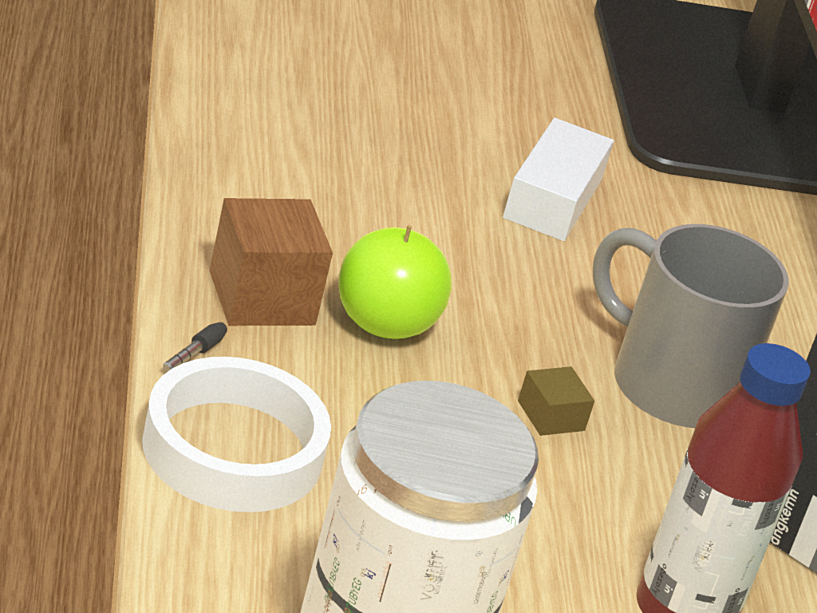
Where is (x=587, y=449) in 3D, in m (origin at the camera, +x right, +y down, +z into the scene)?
(0.096, 0.077, 1.298)

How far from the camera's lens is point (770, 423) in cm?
112.4

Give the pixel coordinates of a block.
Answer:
(558, 179)

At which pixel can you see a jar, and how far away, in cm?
(425,505), 104.1 cm

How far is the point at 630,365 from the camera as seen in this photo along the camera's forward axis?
4.383 feet

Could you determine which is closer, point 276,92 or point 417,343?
point 417,343

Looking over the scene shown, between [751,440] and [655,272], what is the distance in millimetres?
198

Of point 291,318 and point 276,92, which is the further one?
point 276,92

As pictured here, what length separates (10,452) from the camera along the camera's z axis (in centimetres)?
246.8

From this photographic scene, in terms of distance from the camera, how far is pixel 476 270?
1.41 m

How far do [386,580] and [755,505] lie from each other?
191mm

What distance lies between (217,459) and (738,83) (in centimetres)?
59.3

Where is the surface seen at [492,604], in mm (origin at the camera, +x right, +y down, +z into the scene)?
(38, 134, 1092)

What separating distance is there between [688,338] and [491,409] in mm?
238

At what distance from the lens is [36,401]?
8.336 ft

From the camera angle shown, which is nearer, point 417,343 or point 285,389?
point 285,389

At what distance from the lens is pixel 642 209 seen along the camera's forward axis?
1503 millimetres

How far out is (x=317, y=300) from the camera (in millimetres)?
1325

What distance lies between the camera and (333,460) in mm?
1247
